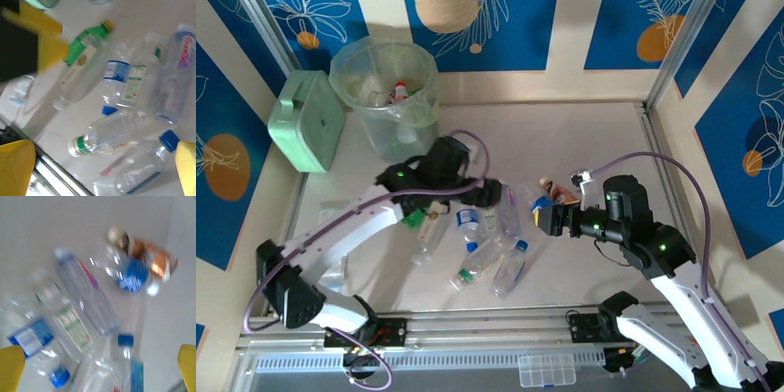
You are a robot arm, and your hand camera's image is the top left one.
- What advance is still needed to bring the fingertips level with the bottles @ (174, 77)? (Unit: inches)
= 8
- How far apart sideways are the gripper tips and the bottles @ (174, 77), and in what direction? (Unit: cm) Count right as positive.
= 12
